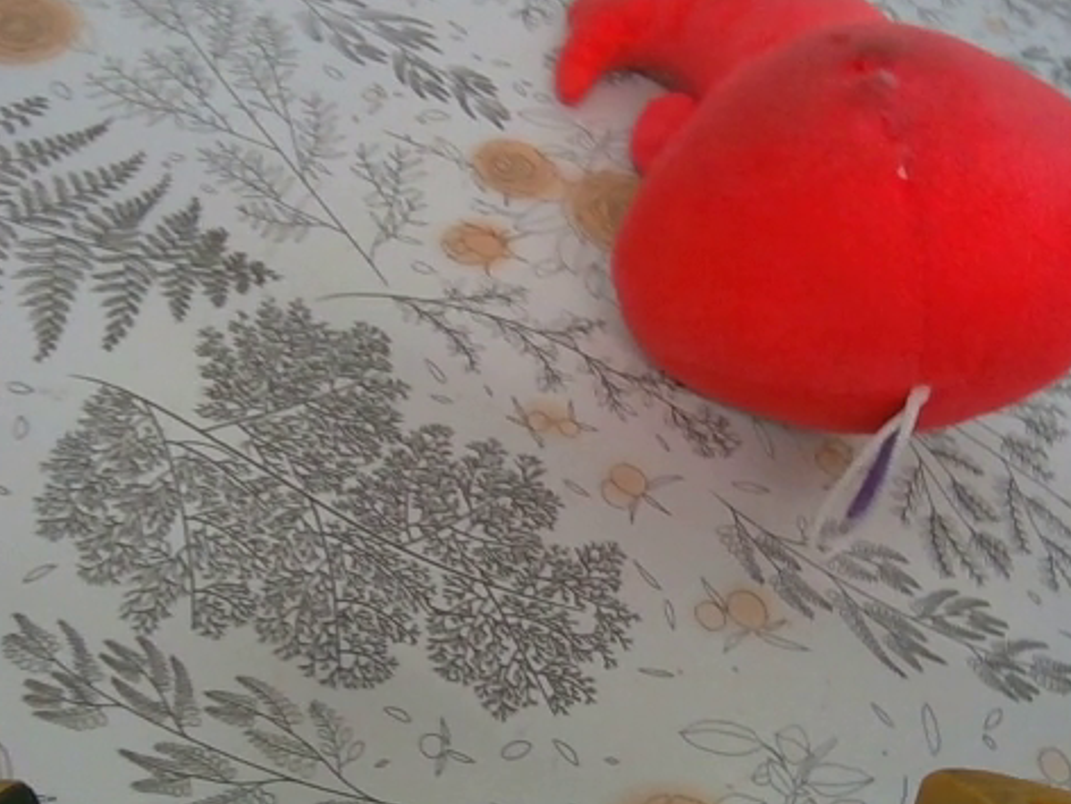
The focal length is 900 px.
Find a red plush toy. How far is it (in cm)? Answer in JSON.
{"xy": [881, 237], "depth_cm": 19.5}
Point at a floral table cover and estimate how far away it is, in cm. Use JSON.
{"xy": [225, 482], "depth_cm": 23.4}
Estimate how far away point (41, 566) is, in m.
0.22
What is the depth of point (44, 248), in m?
0.26
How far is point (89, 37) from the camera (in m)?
0.30
